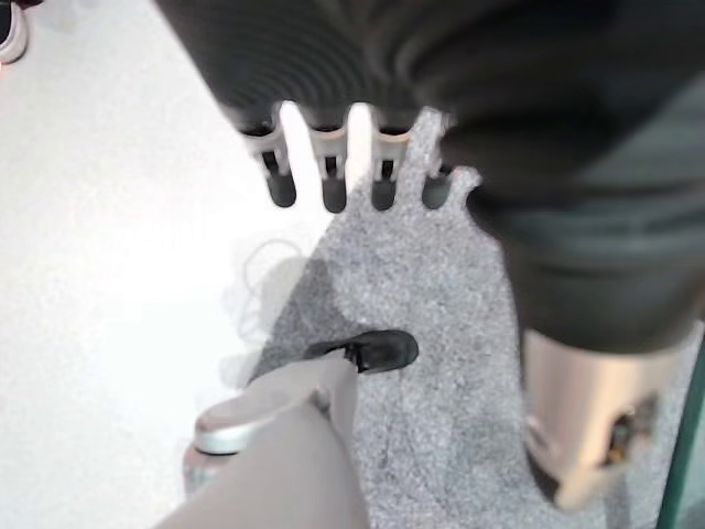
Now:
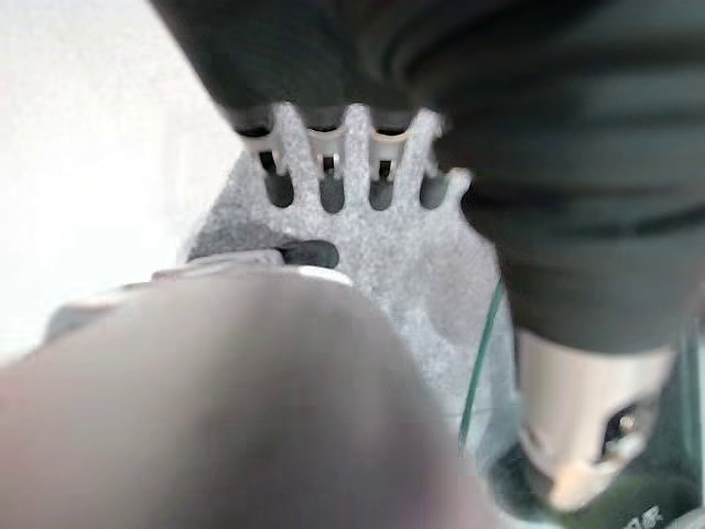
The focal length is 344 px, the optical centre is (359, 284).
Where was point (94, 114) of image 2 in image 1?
[184, 213]
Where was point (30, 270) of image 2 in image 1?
[113, 363]
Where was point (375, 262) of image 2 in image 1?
[457, 354]
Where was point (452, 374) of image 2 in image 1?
hidden
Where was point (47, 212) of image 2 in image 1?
[135, 306]
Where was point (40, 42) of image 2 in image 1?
[140, 151]
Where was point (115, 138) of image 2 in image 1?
[201, 235]
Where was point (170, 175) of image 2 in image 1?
[249, 268]
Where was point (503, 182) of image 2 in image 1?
on the gripper
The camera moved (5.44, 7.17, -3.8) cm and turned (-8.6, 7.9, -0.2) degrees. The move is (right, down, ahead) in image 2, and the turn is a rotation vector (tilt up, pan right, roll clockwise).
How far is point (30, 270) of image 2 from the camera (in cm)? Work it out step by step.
Same point in image 1: (113, 363)
Lens distortion: small
Corrected for the turn = (113, 363) rotated by (8.6, -7.9, 0.2) degrees = (40, 315)
Shift in y = 315 - 270 = 45 px
Pixels from centre = 315 - 284 = 31 px
Depth = (focal length * move down - pixels from centre * move ahead) / shift = (344 * 7.17 - 31 * (-3.8)) / 45 = (2466.48 - (-117.8)) / 45 = 2584.28 / 45 = 57.4 cm
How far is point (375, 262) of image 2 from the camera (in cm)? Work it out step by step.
Same point in image 1: (457, 354)
Lens distortion: small
Corrected for the turn = (457, 354) rotated by (8.6, -7.9, 0.2) degrees = (406, 300)
Shift in y = 300 - 262 = 38 px
Pixels from centre = 300 - 284 = 16 px
Depth = (focal length * move down - pixels from centre * move ahead) / shift = (344 * 7.17 - 16 * (-3.8)) / 38 = (2466.48 - (-60.8)) / 38 = 2527.28 / 38 = 66.5 cm
